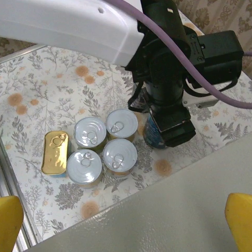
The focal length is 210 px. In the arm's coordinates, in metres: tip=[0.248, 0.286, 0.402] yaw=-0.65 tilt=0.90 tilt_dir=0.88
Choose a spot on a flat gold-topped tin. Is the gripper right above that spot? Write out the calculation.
Flat gold-topped tin: at (55, 152)
Spot straight below the gripper: (121, 210)
Gap right in the image: about -0.131 m
Gap up in the image: about 0.142 m
Image right, in the arm's axes = (cos(yaw), sin(yaw)) = (cos(-0.65), sin(-0.65)) = (0.796, -0.605)
Image up, in the arm's axes = (-sin(yaw), cos(yaw)) = (0.605, 0.796)
Move = gap right * image right + gap up * image up = -0.131 * (0.796, -0.605) + 0.142 * (0.605, 0.796) = (-0.018, 0.192) m
Goal = tip + move = (0.248, 0.286) + (-0.018, 0.192) = (0.230, 0.478) m
Distance to move = sqrt((-0.018)^2 + 0.192^2) = 0.193 m
Lined up (within 0.02 m)? 0.193 >= 0.02, so no
